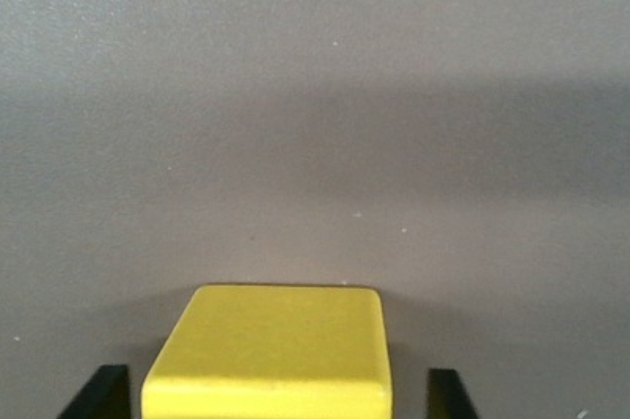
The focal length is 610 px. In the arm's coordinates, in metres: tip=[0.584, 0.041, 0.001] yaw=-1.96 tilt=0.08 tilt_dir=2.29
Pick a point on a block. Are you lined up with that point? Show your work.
Block: pixel (266, 396)
Spot straight below the gripper: (284, 393)
Gap right in the image ≈ 0.000 m
Gap up in the image ≈ 0.023 m
Image right, in the arm's axes = (cos(yaw), sin(yaw)) = (cos(-1.96), sin(-1.96)) = (-0.379, -0.925)
Image up, in the arm's axes = (-sin(yaw), cos(yaw)) = (0.925, -0.379)
Move = gap right · image right + gap up · image up = 0.000 · (-0.379, -0.925) + 0.023 · (0.925, -0.379) = (0.021, -0.009) m
New position = tip + move = (0.584, 0.041) + (0.021, -0.009) = (0.605, 0.032) m
Distance to move = √(0.021² + (-0.009)²) = 0.023 m
Lined up (within 0.02 m)? 0.023 ≥ 0.02, so no
